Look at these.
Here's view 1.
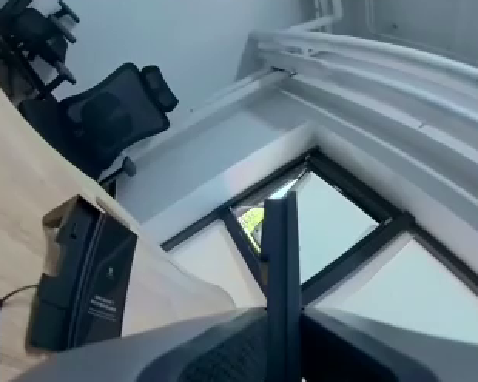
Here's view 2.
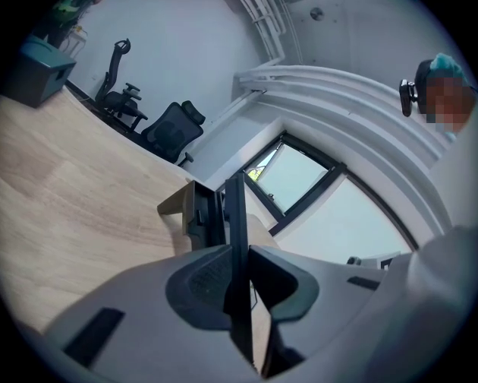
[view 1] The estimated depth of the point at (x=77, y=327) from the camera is 0.21 m.
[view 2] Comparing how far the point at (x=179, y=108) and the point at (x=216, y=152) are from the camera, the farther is the point at (x=216, y=152).
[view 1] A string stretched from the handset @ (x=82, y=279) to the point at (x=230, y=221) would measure 1.37 m.
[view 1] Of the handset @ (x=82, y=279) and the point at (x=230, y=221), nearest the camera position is the handset @ (x=82, y=279).
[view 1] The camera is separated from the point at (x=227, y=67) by 2.11 m.
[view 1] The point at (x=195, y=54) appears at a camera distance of 1.94 m.
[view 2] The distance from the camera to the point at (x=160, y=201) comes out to 0.18 m.
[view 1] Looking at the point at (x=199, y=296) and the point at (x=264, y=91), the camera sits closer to the point at (x=199, y=296).
